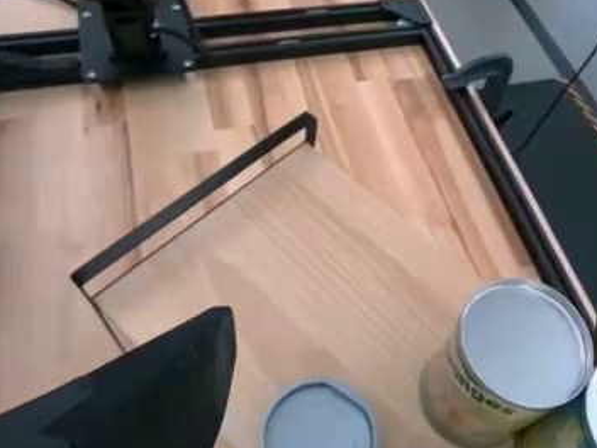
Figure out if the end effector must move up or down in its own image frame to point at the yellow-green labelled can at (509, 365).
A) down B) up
A) down
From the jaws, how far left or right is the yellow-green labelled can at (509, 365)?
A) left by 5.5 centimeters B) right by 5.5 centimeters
B) right by 5.5 centimeters
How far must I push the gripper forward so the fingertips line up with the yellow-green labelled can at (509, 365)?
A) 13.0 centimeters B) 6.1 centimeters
A) 13.0 centimeters
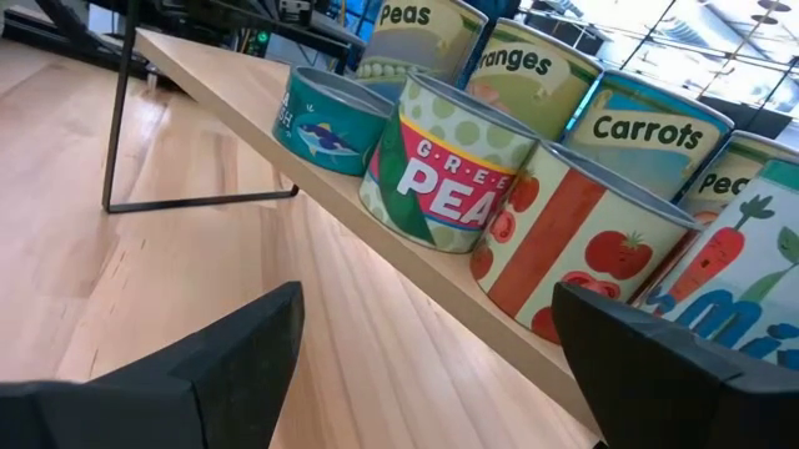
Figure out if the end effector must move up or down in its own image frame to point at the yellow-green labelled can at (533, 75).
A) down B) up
B) up
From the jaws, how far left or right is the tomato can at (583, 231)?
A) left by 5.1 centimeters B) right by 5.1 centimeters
B) right by 5.1 centimeters
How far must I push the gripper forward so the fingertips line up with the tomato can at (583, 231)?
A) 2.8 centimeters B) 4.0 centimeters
A) 2.8 centimeters
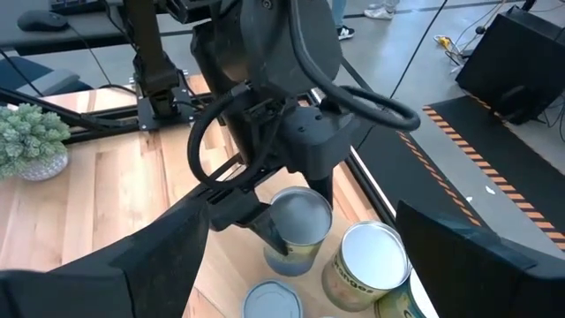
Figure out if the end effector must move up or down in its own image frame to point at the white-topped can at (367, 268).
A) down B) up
A) down
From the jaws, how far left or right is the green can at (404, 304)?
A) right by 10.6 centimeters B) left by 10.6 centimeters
A) right by 10.6 centimeters
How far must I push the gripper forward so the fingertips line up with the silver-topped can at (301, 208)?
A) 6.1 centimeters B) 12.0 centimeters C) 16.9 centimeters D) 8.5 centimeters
C) 16.9 centimeters
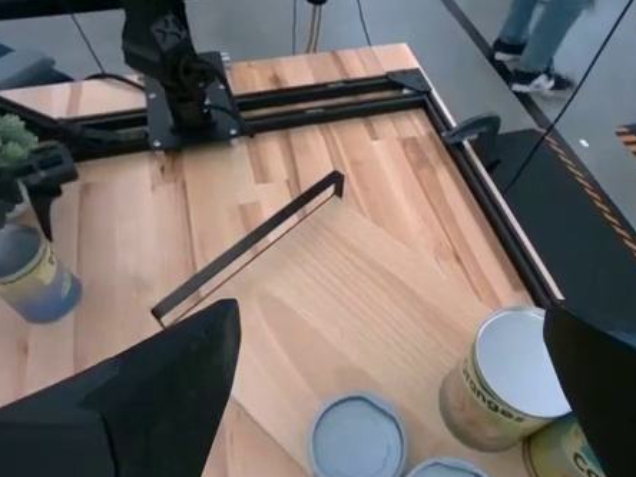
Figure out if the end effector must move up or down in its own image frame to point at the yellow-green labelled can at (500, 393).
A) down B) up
A) down
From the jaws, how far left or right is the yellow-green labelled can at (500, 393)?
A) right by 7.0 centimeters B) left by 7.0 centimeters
A) right by 7.0 centimeters
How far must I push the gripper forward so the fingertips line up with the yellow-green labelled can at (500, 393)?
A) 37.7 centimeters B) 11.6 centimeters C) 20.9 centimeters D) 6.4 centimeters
B) 11.6 centimeters
